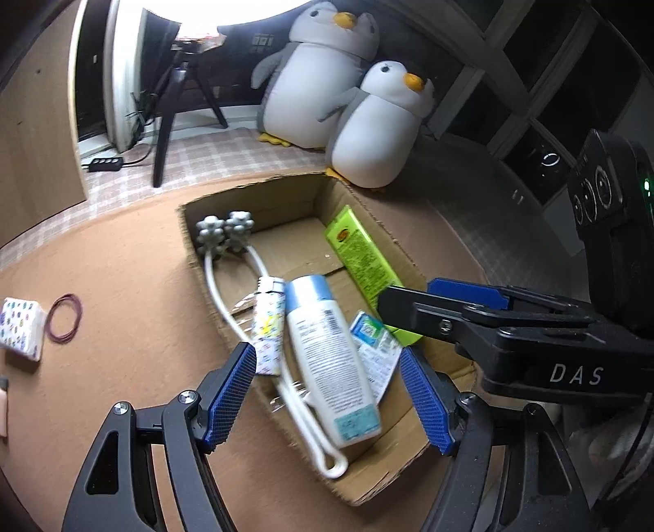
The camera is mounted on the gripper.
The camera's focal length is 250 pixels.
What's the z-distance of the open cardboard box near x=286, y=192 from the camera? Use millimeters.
Close to 278 millimeters.
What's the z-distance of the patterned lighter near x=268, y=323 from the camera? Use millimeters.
Close to 210 millimeters.
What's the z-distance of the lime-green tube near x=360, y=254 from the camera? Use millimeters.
Close to 284 millimeters.
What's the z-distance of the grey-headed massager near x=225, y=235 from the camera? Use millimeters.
Close to 236 millimeters.
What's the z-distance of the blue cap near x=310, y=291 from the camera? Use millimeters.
Close to 234 millimeters.
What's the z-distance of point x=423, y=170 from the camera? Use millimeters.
Close to 570 millimeters.
